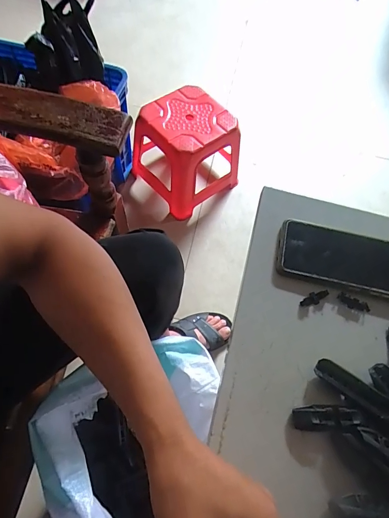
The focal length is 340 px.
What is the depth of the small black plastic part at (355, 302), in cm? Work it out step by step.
Opposite edges: (337, 296), (369, 311)
Real span: about 4.1 cm
Span in the image = sqrt((369 - 337)^2 + (311 - 296)^2) = 35 px
Distance from the camera = focal length * real span / span in the image = 340 * 4.1 / 35 = 39.8 cm
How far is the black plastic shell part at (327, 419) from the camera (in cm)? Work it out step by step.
Opposite edges: (290, 418), (362, 418)
Real span: about 6.8 cm
Span in the image = 362 - 290 = 72 px
Distance from the camera = focal length * real span / span in the image = 340 * 6.8 / 72 = 32.1 cm
